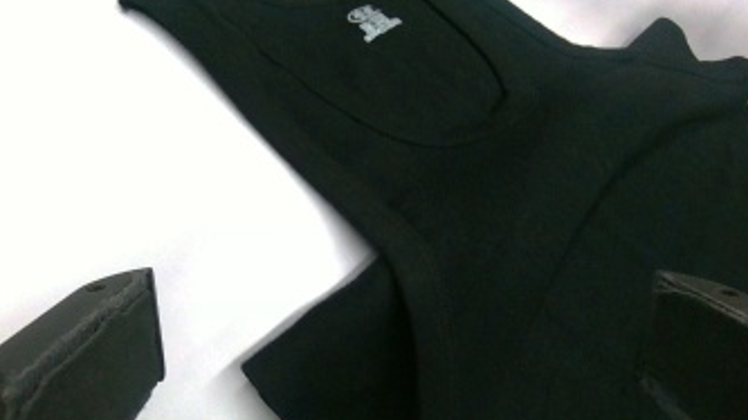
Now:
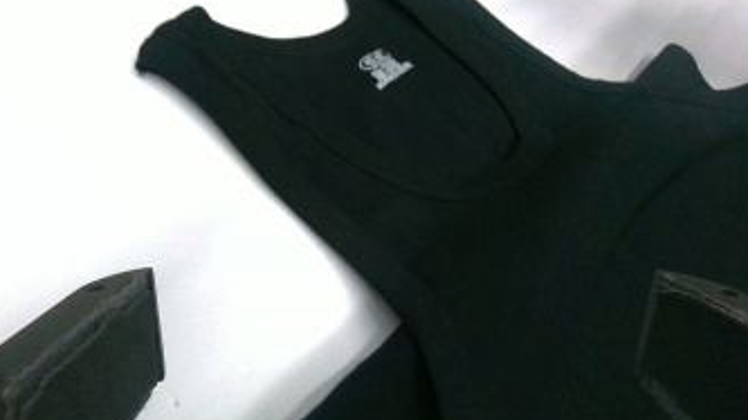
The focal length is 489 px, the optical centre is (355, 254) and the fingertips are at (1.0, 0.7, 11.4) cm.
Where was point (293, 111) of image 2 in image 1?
[279, 55]
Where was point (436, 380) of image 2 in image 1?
[412, 308]
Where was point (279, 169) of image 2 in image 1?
[261, 108]
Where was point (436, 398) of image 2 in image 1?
[411, 327]
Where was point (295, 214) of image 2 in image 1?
[275, 150]
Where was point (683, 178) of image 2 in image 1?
[669, 143]
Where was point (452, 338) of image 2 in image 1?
[430, 272]
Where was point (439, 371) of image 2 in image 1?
[415, 301]
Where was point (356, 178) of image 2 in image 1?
[338, 120]
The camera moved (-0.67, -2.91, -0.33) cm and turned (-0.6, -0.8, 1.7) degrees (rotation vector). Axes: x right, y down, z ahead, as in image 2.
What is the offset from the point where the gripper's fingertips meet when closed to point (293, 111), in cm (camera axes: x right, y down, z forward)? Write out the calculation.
Match in image 1: (279, 55)
Lens distortion: small
Without the rotation = (279, 55) rotated by (0.6, 0.8, -1.7) degrees = (280, 52)
Parallax in y = 52 - 111 = -59 px
Pixels from centre = 52 - 254 = -202 px
Depth = (focal length * move down - pixels from centre * move ahead) / parallax = (489 * (-2.91) - (-202) * (-0.33)) / (-59) = (-1422.99 - 66.66) / (-59) = -1489.65 / (-59) = 25.2 cm
Right of the camera = (x - centre x) * depth / focal length = (293 - 355) * 25.2 / 489 = -3.2 cm
Down from the camera = (y - centre y) * depth / focal length = (111 - 254) * 25.2 / 489 = -7.4 cm
From the fingertips = (right, down, depth) - fingertips = (-3.2, -7.4, 25.2) - (1.0, 0.7, 11.4) = (-4.2, -8.1, 13.8) cm
Between the fingers? no
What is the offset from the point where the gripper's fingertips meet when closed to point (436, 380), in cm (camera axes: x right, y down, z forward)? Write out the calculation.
Match in image 1: (412, 308)
Lens distortion: small
Without the rotation = (412, 308) rotated by (0.6, 0.8, -1.7) degrees = (420, 301)
Parallax in y = 301 - 380 = -79 px
Pixels from centre = 301 - 254 = 47 px
Depth = (focal length * move down - pixels from centre * move ahead) / parallax = (489 * (-2.91) - 47 * (-0.33)) / (-79) = (-1422.99 - (-15.51)) / (-79) = -1407.48 / (-79) = 17.8 cm
Right of the camera = (x - centre x) * depth / focal length = (436 - 355) * 17.8 / 489 = 2.9 cm
Down from the camera = (y - centre y) * depth / focal length = (380 - 254) * 17.8 / 489 = 4.6 cm
From the fingertips = (right, down, depth) - fingertips = (2.9, 4.6, 17.8) - (1.0, 0.7, 11.4) = (1.9, 3.9, 6.4) cm
Between the fingers? no
